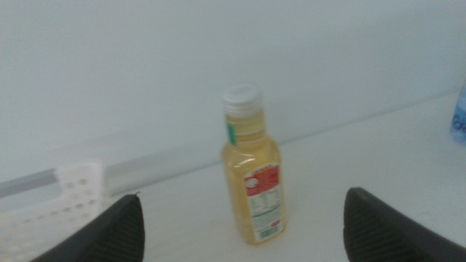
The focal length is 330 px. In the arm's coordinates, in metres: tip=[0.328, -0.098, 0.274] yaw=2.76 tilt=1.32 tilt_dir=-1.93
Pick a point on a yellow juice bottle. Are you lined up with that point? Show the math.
Yellow juice bottle: pixel (251, 175)
Going straight down, the gripper lands: below the image
Gap right in the image ≈ -0.001 m
Gap up in the image ≈ 0.166 m
Image right, in the arm's axes = (cos(yaw), sin(yaw)) = (cos(2.76), sin(2.76)) = (-0.928, 0.372)
Image up, in the arm's axes = (-sin(yaw), cos(yaw)) = (-0.372, -0.928)
Move = gap right × image right + gap up × image up = -0.001 × (-0.928, 0.372) + 0.166 × (-0.372, -0.928) = (-0.061, -0.154) m
New position = tip + move = (0.328, -0.098) + (-0.061, -0.154) = (0.267, -0.252) m
Distance to move = √((-0.061)² + (-0.154)²) = 0.166 m
Lined up (within 0.02 m)? 0.166 ≥ 0.02, so no
